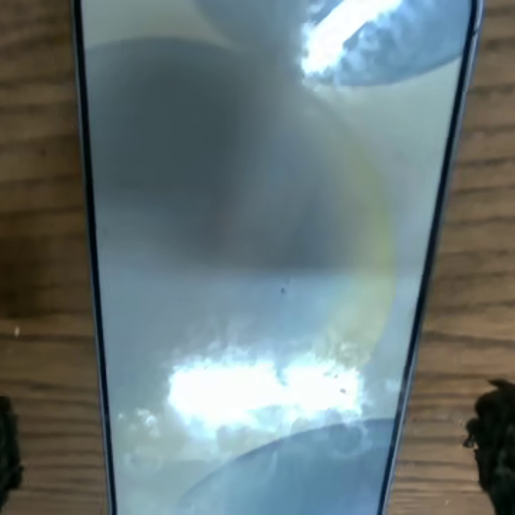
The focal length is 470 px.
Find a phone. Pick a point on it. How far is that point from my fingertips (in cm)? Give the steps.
Where the fingertips would meet: pixel (229, 422), depth ~ 9.5 cm
Phone: pixel (272, 106), depth ~ 9.0 cm
Forward = object depth - fingertip depth = 9.0 - 9.5 = -0.5 cm
Right of the fingertips ~ 0.8 cm
Down from the fingertips ~ -6.3 cm
Straight-line distance = sqrt(forward**2 + right**2 + down**2) = sqrt((-0.5)**2 + 0.8**2 + (-6.3)**2) = 6.4 cm
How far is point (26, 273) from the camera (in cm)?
11.0
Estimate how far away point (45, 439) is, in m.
0.127
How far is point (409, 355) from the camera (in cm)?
11.0
